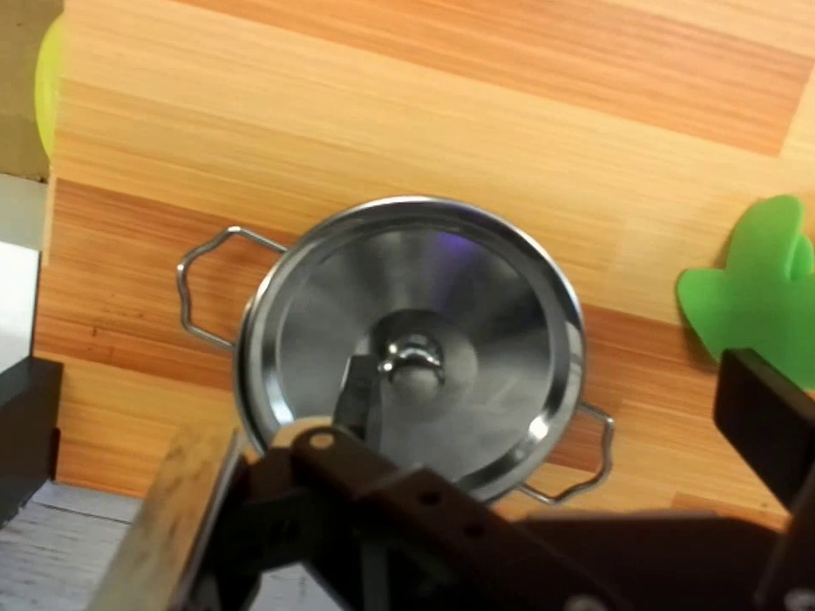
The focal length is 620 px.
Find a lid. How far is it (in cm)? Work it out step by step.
Location: (413, 283)
Endpoints: (250, 302), (581, 375)
Size in pixels = sqrt((581 - 250)**2 + (375 - 302)**2) = 339 px
True size ~ 10.0 cm
Depth = focal length * true size / size in pixels = 620 * 10.0 / 339 = 18.3 cm
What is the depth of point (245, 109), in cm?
19.2
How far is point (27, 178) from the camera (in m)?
0.301
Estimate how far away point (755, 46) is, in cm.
18.8
